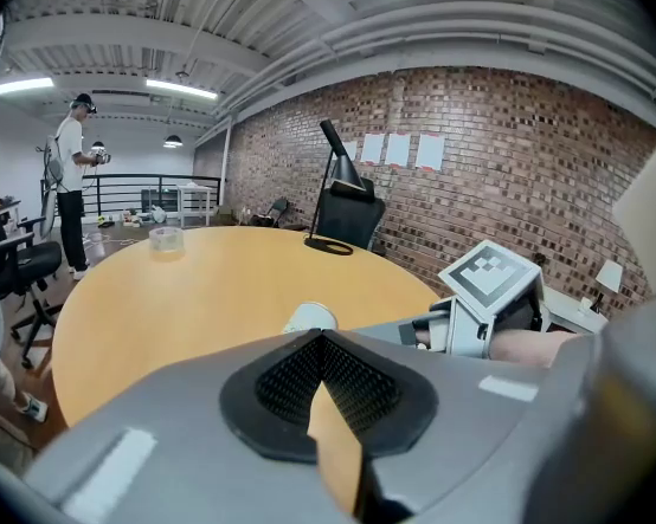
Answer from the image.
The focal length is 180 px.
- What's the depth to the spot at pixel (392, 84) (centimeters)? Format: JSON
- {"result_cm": 124.5}
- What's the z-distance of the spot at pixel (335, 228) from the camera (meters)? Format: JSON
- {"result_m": 1.394}
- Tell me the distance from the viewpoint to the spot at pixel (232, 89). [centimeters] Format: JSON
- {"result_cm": 248.2}
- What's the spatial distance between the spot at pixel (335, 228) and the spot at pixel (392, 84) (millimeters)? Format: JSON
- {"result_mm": 1631}
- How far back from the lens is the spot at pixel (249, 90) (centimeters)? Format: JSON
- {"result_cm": 216.8}
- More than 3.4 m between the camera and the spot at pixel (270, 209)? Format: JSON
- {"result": false}
